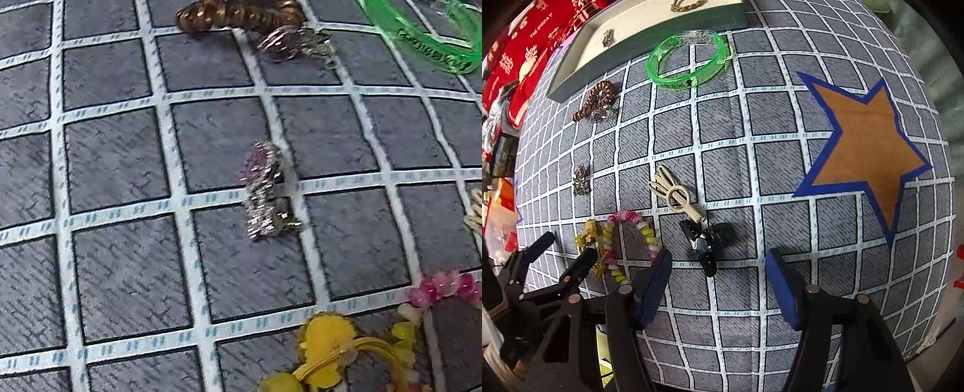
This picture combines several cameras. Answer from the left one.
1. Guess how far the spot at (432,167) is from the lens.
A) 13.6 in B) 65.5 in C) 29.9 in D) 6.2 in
D)
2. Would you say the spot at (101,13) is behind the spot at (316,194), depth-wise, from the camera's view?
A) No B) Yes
B)
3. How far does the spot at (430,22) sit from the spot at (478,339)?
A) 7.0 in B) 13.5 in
A)
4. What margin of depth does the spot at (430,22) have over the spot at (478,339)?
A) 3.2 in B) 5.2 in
A)
